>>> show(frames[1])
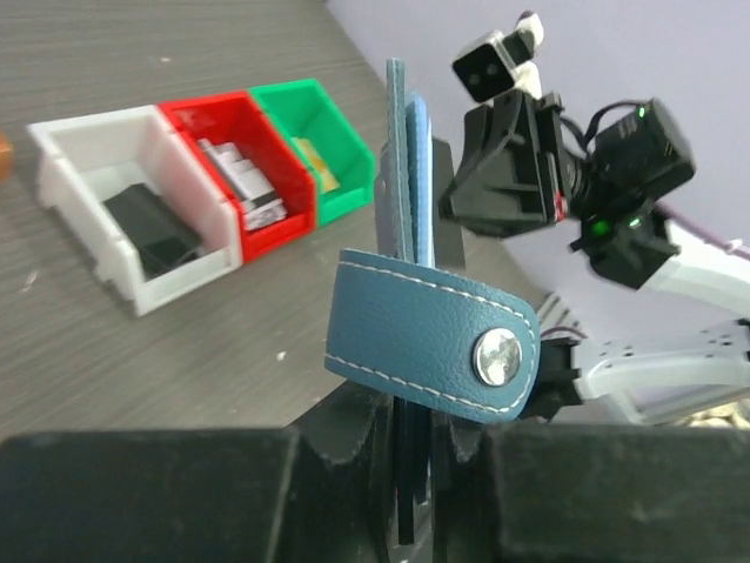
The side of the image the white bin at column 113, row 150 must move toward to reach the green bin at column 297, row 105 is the right.
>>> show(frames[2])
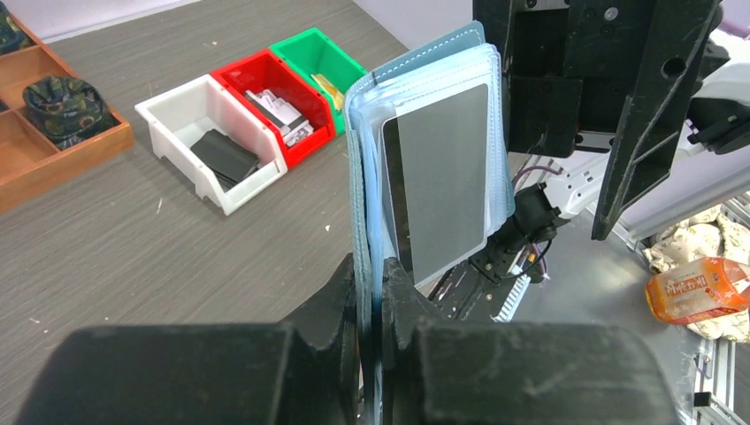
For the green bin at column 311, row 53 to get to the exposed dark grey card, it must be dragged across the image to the right.
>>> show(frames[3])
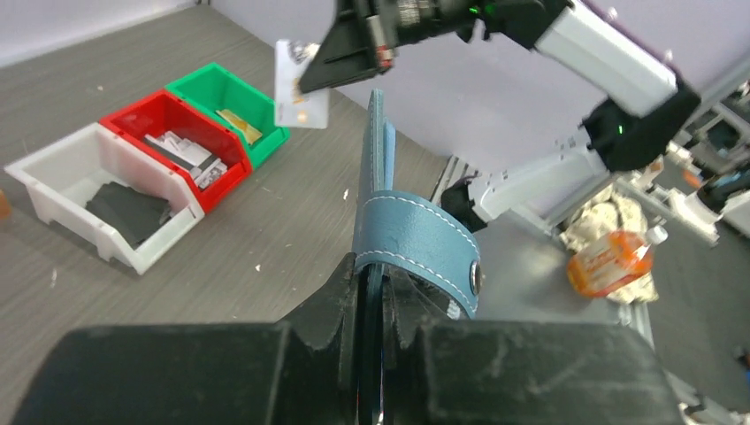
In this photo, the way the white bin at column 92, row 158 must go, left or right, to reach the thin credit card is right.
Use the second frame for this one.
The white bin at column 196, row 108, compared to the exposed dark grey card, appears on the left side in the image.
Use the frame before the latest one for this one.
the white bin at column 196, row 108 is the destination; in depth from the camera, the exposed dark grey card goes farther
